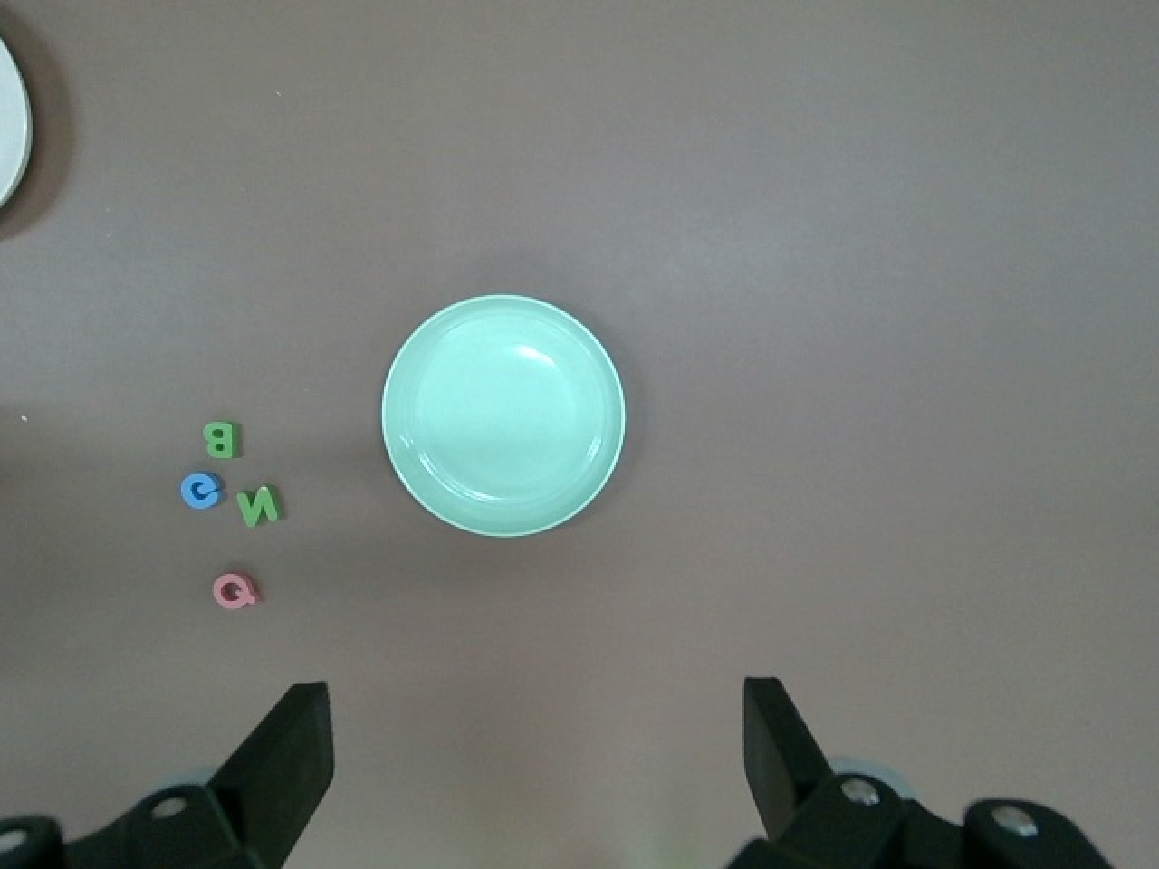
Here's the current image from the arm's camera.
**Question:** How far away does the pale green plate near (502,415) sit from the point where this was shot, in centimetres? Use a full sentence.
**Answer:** The depth of the pale green plate near (502,415) is 59.2 centimetres.

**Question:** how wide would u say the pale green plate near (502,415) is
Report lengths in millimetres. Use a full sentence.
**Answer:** From the image, the width of the pale green plate near (502,415) is estimated at 198 millimetres.

